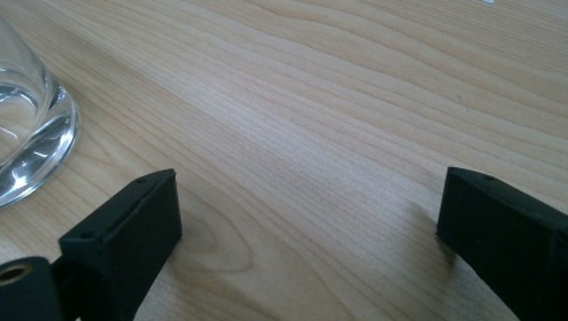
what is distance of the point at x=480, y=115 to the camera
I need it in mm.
Roughly 121 mm from the viewpoint.
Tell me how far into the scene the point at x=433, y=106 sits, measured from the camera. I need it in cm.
The camera is 12.4 cm from the point at x=433, y=106.
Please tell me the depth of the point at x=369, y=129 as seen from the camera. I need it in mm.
Around 118 mm.
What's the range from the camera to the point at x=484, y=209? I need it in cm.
The point at x=484, y=209 sits about 6.9 cm away.
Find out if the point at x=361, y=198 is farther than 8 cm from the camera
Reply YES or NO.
YES
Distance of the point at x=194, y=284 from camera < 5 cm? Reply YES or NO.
NO
